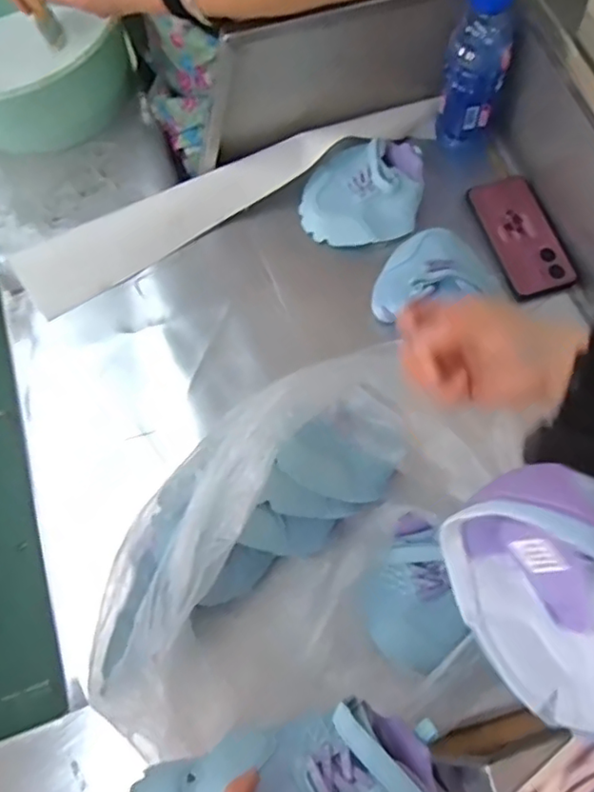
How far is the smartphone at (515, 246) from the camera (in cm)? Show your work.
Edges: (495, 181), (550, 293)
Actual span parallel to the image plane ≈ 15.0 cm
Span in the image = √((550 − 495)² + (293 − 181)²) = 125 px
Focal length ≈ 600 px
Depth = focal length × actual span / span in the image = 600 × 15.0 / 125 = 72.0 cm
